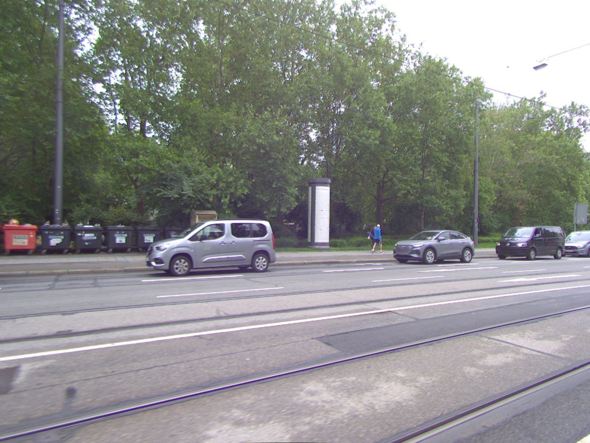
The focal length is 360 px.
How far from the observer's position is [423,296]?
7.81 meters

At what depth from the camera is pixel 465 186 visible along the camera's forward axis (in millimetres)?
35315

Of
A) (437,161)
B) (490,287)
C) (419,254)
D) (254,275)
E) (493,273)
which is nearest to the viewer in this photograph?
(490,287)

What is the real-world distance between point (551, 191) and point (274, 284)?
47.3 meters

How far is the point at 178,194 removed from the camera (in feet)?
62.3

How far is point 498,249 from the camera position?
21643 mm

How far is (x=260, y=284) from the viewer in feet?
29.1

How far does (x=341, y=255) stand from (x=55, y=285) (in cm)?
1318

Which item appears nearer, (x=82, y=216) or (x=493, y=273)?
(x=493, y=273)

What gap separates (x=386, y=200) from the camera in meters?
38.9

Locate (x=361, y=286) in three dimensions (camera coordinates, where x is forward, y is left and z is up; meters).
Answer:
(8.98, -1.63, -1.54)

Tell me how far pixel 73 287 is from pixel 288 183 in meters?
14.1

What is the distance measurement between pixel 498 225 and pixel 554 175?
35.2 feet

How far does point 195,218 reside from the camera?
19.1m

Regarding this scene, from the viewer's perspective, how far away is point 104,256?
15.6m

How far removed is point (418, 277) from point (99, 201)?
19.0 meters

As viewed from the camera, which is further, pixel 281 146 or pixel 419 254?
pixel 281 146

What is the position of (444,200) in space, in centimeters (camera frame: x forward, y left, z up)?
(3118, -1271, 171)

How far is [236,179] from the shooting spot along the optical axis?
19660mm

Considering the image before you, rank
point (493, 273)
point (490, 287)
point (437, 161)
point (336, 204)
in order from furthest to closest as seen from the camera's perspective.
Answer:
point (336, 204) → point (437, 161) → point (493, 273) → point (490, 287)

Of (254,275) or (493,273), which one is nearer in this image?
(254,275)

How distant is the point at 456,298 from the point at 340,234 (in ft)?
78.1

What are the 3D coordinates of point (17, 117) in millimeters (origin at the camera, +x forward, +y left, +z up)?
(17512, 13478, 4847)
